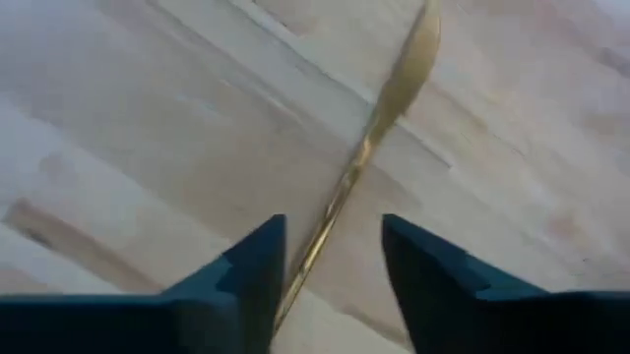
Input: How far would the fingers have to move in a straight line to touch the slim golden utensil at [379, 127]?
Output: 5.8 cm
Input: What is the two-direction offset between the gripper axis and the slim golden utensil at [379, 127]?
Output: 1.9 cm to the right and 2.6 cm up
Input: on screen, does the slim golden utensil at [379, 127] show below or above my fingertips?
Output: above
